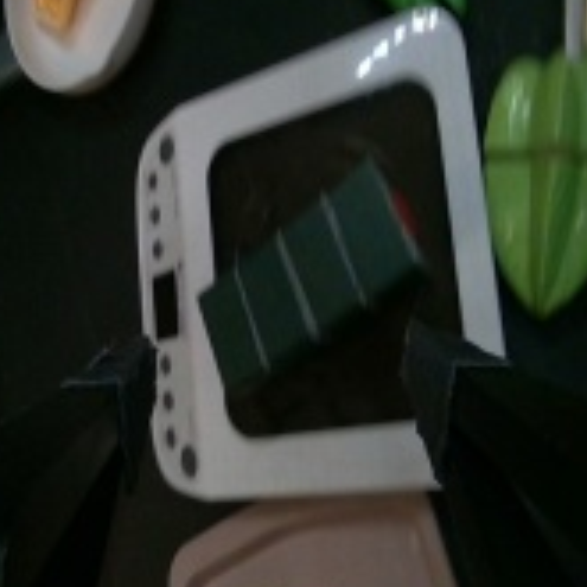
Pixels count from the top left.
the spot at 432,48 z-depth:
25 centimeters.
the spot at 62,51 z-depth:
38 centimeters.
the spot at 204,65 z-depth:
33 centimeters.
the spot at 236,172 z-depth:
28 centimeters.
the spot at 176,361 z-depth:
30 centimeters.
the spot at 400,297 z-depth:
23 centimeters.
